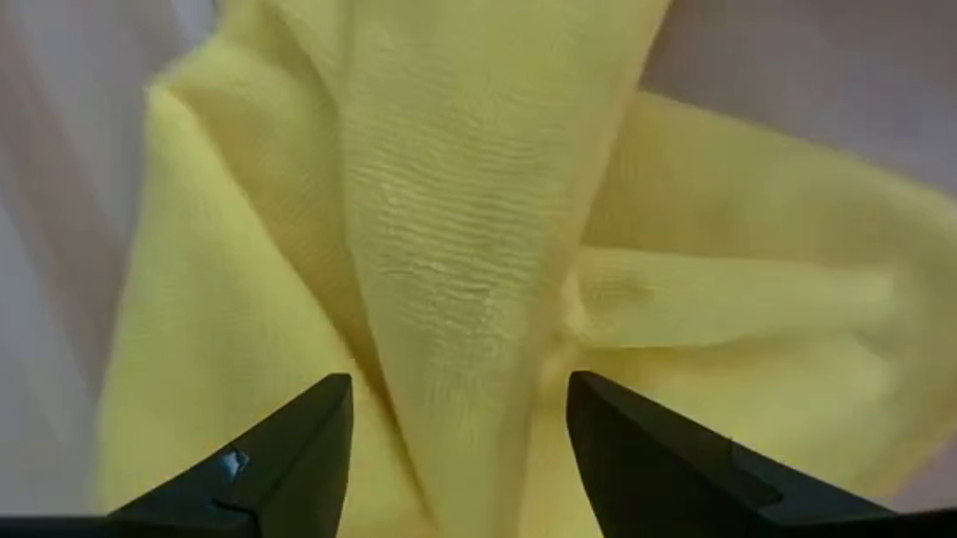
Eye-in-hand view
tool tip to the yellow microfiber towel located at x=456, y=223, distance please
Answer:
Roughly 34 mm.
